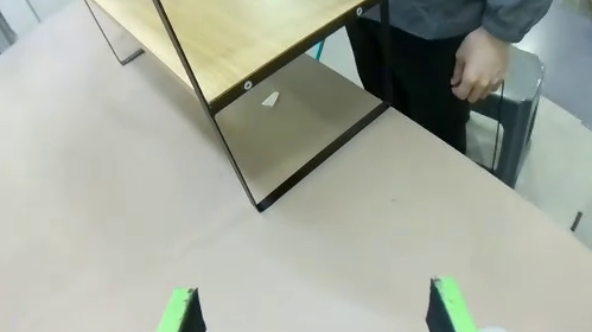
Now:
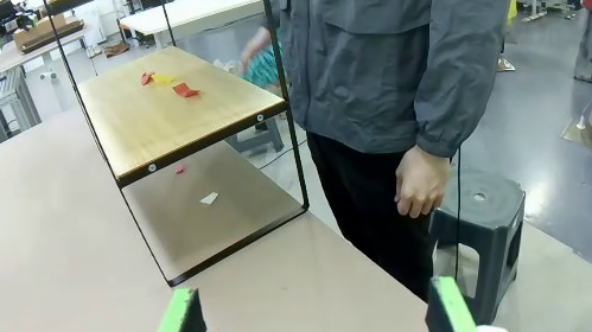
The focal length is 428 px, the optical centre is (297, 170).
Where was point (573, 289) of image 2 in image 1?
[585, 162]
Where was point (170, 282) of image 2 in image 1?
[258, 206]
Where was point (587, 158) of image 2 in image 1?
[587, 29]
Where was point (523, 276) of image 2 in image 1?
[537, 146]
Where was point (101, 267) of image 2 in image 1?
[163, 198]
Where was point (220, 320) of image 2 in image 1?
[331, 246]
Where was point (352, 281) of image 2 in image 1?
[462, 187]
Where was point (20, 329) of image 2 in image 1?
[84, 293]
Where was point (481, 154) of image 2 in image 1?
hidden
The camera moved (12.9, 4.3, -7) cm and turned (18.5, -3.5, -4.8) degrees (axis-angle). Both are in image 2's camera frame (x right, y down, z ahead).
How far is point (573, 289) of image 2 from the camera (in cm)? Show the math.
Match in image 1: (585, 162)
Lens distortion: too large to triangulate
Depth by eye ≈ 119.7 cm
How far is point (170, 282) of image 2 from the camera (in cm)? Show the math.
Match in image 1: (258, 206)
Lens distortion: too large to triangulate
Depth by eye ≈ 48.7 cm
